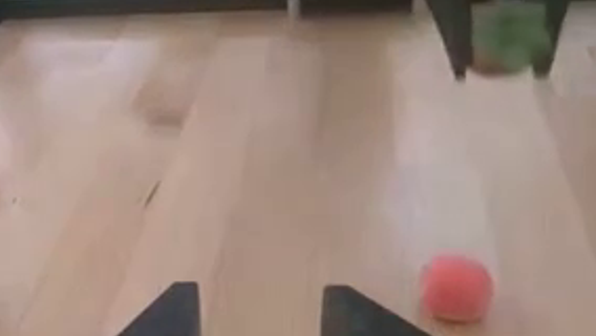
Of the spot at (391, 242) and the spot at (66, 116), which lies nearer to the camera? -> the spot at (391, 242)
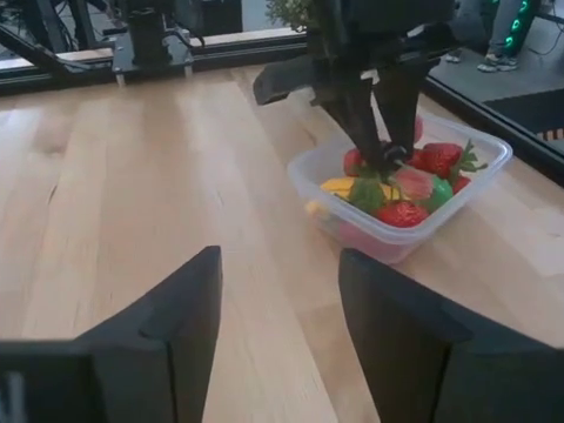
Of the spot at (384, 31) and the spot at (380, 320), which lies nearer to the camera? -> the spot at (380, 320)
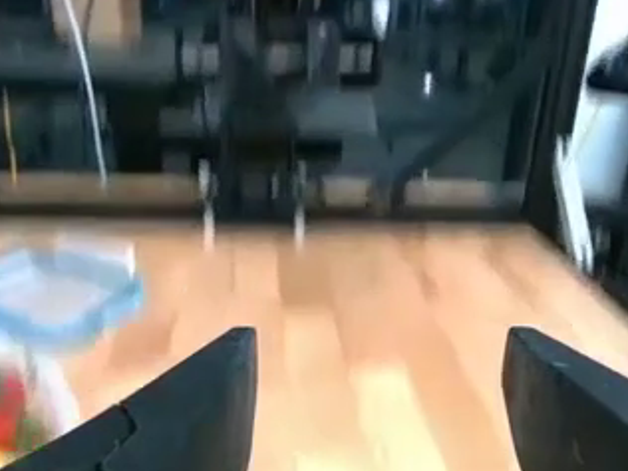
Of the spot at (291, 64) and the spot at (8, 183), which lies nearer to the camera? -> the spot at (291, 64)
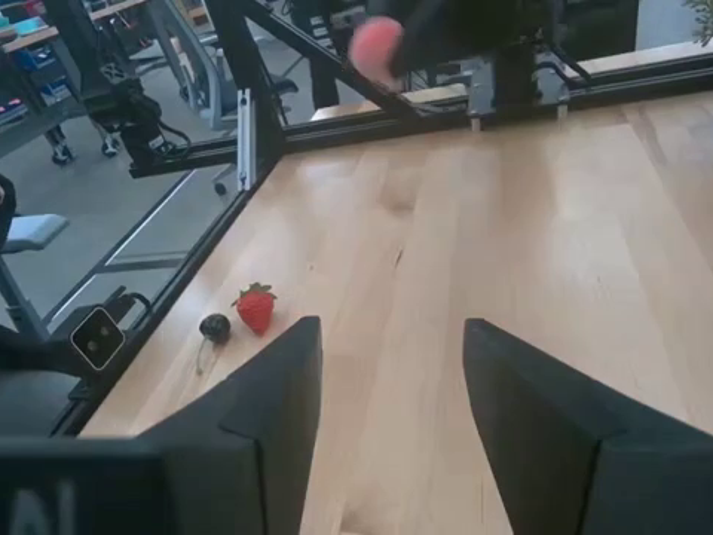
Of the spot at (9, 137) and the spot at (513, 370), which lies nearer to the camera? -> the spot at (513, 370)
